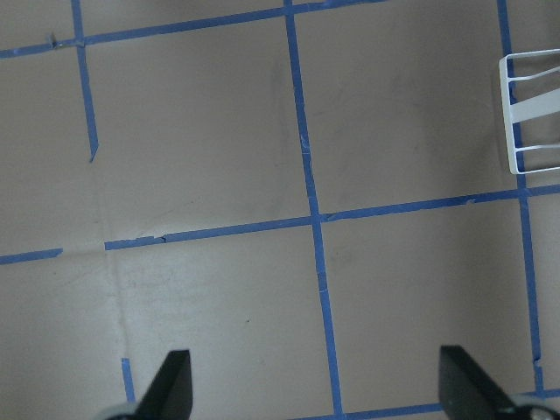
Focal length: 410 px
Q: Range to point <224, 228>? Give it in inches.
A: 18.8 in
Q: Find the real distance, not the image one, between point <224, 228> and point <392, 175>. Give it in inches.
A: 8.0 in
Q: Under 10 in from the camera, point <388, 346>? (Y/N)
A: N
Q: For this image, is point <497, 213> less than 30 in away from the camera? (Y/N)
A: Y
Q: distance point <457, 303> and point <437, 260>
Give it in inches.
A: 2.2 in
Q: what depth is point <215, 300> at
Give it in inches.
A: 19.0 in
